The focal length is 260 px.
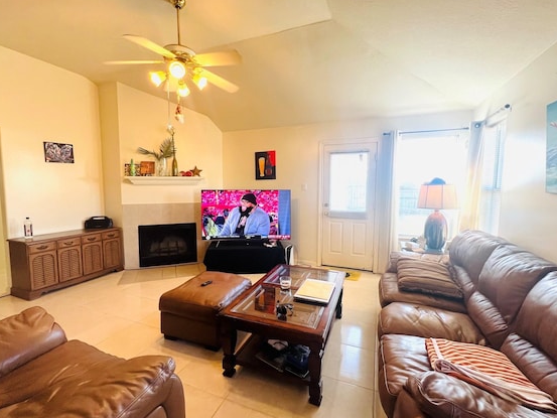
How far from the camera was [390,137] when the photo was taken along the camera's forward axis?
367 centimetres

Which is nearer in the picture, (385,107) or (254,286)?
(254,286)

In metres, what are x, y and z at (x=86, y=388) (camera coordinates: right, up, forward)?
(-0.66, -0.61, 0.89)

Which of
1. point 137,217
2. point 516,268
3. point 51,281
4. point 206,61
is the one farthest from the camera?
point 137,217

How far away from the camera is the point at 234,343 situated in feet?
6.07

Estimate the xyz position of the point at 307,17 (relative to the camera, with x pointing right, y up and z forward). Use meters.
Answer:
(0.26, 1.72, 2.36)

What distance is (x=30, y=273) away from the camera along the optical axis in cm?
292

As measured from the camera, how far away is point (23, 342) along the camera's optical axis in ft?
4.28

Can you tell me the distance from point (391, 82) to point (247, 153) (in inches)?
98.4

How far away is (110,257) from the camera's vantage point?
375cm

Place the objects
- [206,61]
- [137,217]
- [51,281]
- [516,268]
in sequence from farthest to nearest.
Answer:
[137,217] > [51,281] > [206,61] > [516,268]

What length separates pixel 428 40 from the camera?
7.27 feet

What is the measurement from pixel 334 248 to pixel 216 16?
3.35 metres

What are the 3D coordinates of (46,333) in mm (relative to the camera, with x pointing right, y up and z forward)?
(-1255, -677, 1411)

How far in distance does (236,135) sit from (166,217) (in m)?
1.86

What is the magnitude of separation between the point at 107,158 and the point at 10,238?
1.49 meters

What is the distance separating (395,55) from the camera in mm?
2706

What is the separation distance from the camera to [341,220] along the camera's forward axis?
414 centimetres

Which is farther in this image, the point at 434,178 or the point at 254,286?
the point at 434,178

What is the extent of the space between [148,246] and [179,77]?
287 cm

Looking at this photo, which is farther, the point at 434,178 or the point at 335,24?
the point at 434,178

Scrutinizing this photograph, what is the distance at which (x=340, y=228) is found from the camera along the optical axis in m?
4.16

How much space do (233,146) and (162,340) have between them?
3.41 metres
